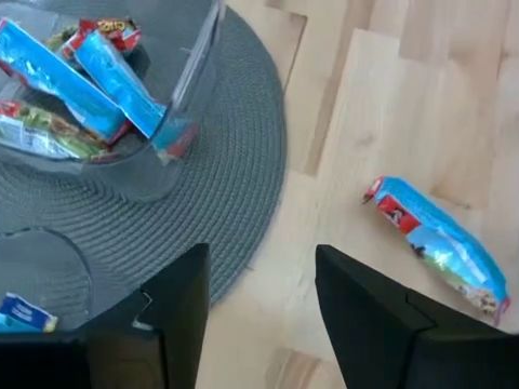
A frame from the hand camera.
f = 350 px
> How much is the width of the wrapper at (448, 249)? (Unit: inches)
1.4
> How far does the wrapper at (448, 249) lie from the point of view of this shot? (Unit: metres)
0.239
